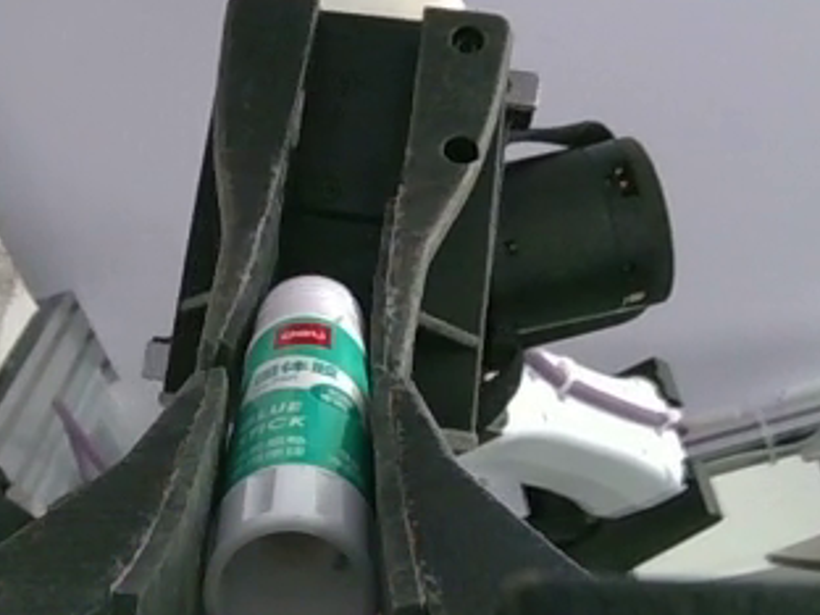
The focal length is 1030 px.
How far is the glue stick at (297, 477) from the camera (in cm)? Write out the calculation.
True span ≈ 1.4 cm
Edges: (224, 477), (369, 477)
Span in pixels = 369 − 224 = 145 px
Depth = focal length × true span / span in pixels = 1030 × 1.4 / 145 = 9.9 cm
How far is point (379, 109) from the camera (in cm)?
24.9
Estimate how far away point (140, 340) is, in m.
0.875
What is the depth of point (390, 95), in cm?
25.0
